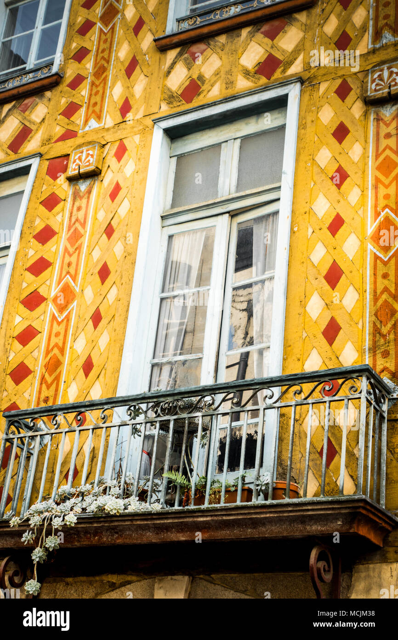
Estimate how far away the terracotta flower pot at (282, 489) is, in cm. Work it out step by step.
Edges: (272, 490), (299, 490)
Real span ≈ 18.7 cm
Span in the image = 299 - 272 = 27 px
Focal length ≈ 920 px
Distance = focal length × real span / span in the image = 920 × 18.7 / 27 = 637.2 cm
